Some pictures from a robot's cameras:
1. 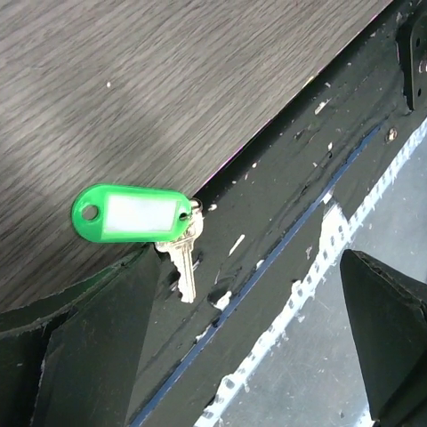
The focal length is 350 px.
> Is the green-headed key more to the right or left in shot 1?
Left
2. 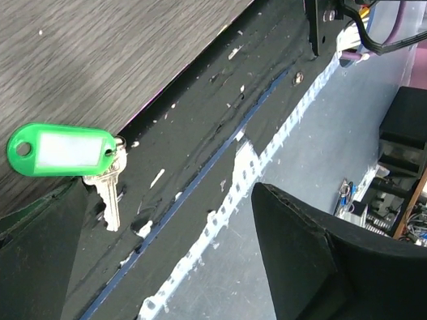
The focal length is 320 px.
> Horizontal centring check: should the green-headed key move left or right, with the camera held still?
Right
